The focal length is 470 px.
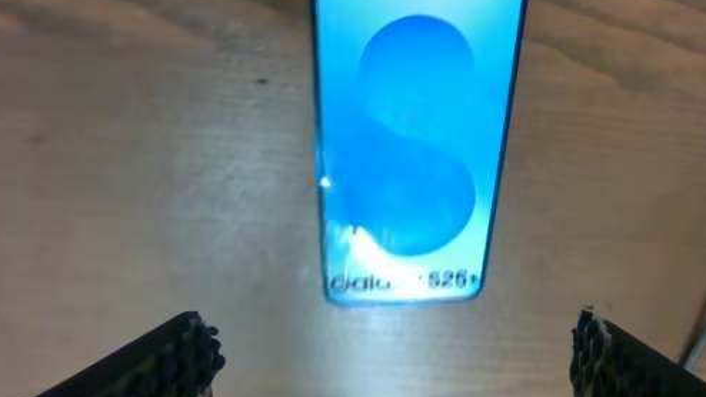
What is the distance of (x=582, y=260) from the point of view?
0.224m

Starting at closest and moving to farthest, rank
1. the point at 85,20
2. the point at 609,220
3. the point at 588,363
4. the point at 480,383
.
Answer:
the point at 588,363, the point at 85,20, the point at 609,220, the point at 480,383

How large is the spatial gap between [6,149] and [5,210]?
28 mm

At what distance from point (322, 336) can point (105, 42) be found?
0.159 m

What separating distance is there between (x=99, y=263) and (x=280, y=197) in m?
0.084

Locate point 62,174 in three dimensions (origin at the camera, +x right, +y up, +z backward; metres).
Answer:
(-0.112, 0.009, -0.190)

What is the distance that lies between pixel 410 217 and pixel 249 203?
0.223ft

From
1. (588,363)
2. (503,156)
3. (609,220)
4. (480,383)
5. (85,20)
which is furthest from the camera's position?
(480,383)

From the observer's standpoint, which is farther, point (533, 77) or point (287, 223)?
point (287, 223)

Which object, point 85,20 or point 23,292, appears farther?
point 23,292

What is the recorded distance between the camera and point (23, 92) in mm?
174

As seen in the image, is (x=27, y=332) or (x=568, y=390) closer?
(x=27, y=332)

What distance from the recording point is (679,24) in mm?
169

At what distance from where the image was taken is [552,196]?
8.08 inches

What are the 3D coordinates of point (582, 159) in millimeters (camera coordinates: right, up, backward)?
(102, 17, -196)

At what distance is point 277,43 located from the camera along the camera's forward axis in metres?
0.169

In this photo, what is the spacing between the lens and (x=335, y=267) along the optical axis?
206 millimetres

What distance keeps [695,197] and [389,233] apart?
151mm

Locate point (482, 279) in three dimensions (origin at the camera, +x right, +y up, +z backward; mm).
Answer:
(61, -38, -214)

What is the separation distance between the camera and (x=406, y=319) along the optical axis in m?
0.236

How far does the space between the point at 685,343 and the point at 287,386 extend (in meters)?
0.231

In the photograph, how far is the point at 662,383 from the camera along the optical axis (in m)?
0.067

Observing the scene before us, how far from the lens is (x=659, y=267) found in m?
0.229
